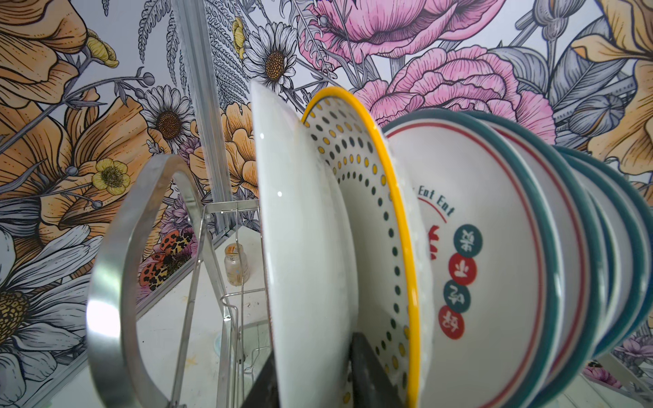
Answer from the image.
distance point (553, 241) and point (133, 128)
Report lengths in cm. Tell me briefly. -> Estimated: 54.6 cm.
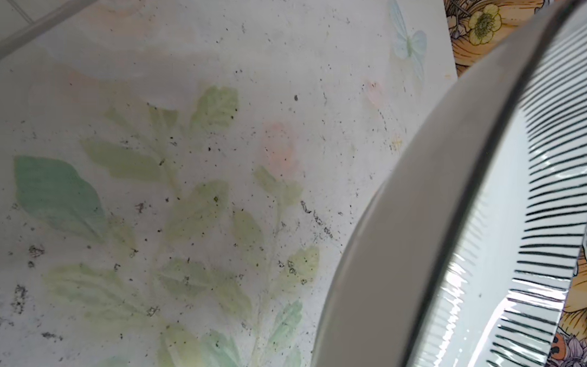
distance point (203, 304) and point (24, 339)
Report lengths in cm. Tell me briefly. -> Estimated: 9.2 cm.
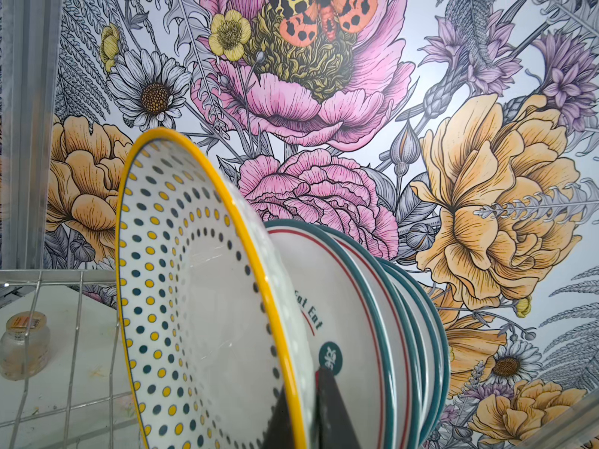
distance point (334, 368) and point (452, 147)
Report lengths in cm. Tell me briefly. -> Estimated: 37.7 cm.
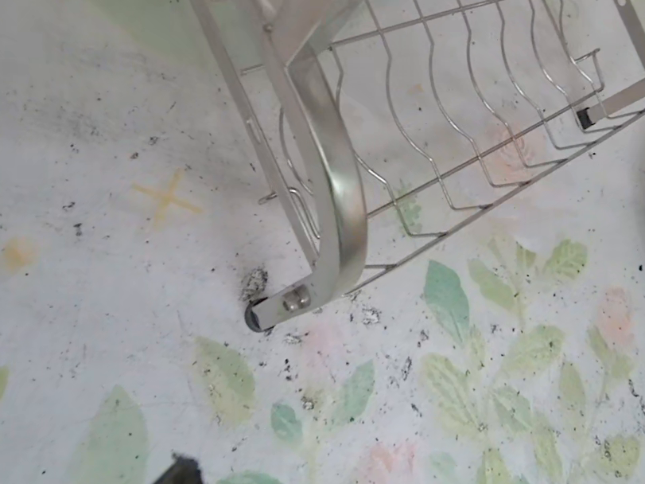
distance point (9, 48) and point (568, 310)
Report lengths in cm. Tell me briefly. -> Estimated: 36.0 cm.
